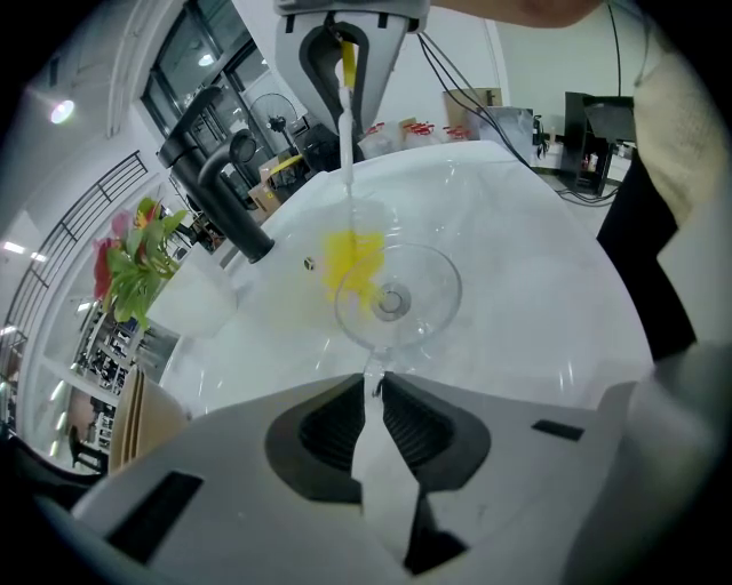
Operator: Estimate how far from the lens the spot at (332, 155) is. Tell me briefly.
Robot: That's 131 centimeters.
Operator: Guess how far the white shaft at (347, 136) is from the lens. Tell me briefly.
Robot: 10 centimeters or so.
Operator: What's the camera depth reading for the spot at (225, 318)? Tell me briefly.
Robot: The depth is 14 centimeters.
Operator: How far back from the lens is the spot at (262, 250)? Tell me briefly.
Robot: Depth: 20 centimeters.
Operator: Which one is less deep in the scene, the spot at (299, 144) or the spot at (229, 352)? Tell me briefly.
Robot: The spot at (229, 352).
Operator: Depth estimate for the spot at (431, 195), please. Tell me briefly.
Robot: The depth is 17 centimeters.
Operator: depth from camera for the spot at (247, 170)
Tell me briefly.
Robot: 230 centimeters, roughly.
